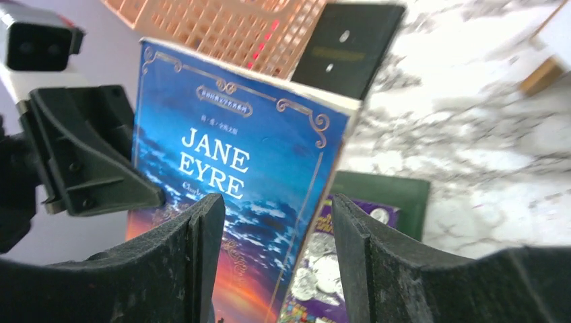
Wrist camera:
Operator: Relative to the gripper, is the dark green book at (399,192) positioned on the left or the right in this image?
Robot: right
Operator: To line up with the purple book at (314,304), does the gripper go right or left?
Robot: right
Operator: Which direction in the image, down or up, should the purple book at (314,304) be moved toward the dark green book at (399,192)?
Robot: up
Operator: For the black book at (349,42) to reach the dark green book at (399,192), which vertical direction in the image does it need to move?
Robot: down
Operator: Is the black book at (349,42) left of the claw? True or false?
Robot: false
